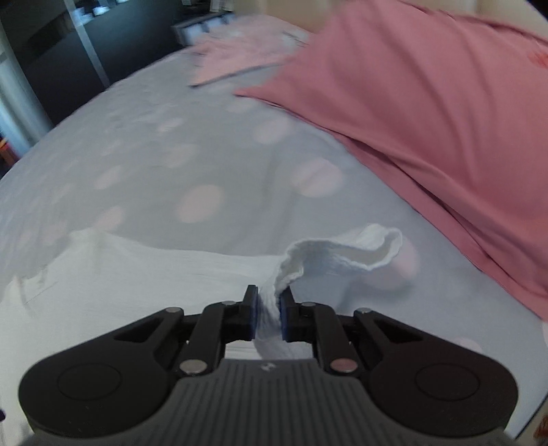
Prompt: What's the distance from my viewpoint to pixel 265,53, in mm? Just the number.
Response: 602

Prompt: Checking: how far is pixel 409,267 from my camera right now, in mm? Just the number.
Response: 230

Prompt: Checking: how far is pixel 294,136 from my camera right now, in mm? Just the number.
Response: 378

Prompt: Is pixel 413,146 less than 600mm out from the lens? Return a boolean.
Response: true

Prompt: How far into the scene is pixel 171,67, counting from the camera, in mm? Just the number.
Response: 843

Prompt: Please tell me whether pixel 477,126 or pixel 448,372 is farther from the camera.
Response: pixel 477,126

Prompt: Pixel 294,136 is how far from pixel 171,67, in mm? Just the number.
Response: 829

